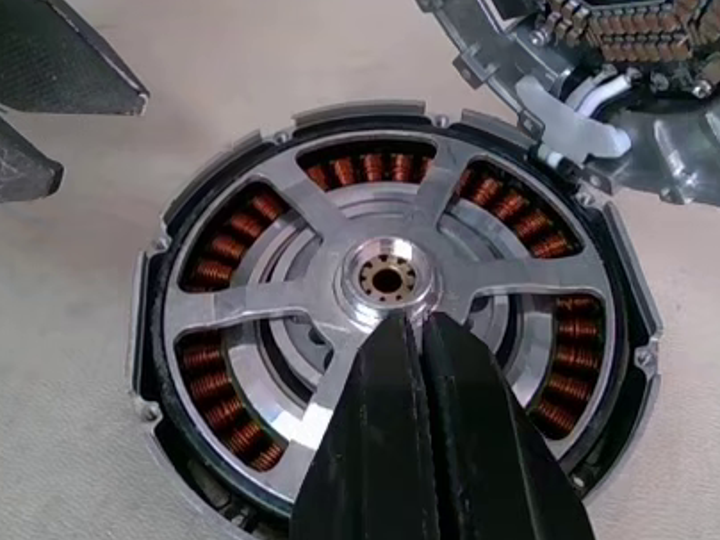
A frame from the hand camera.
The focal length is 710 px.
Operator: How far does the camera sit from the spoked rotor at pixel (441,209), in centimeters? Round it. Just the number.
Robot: 12
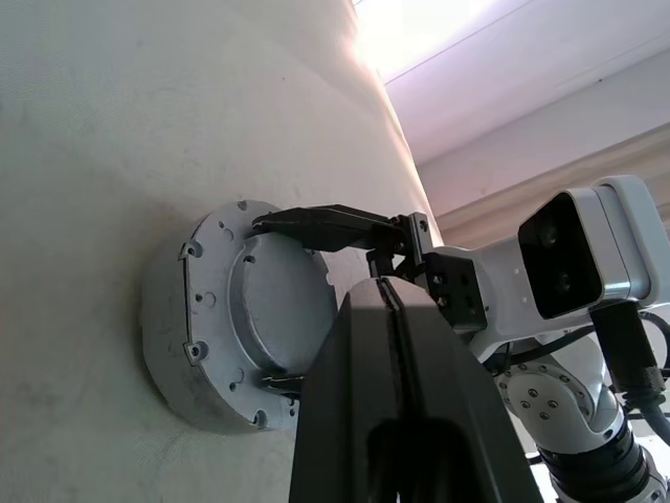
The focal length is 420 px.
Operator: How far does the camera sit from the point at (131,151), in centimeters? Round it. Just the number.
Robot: 18
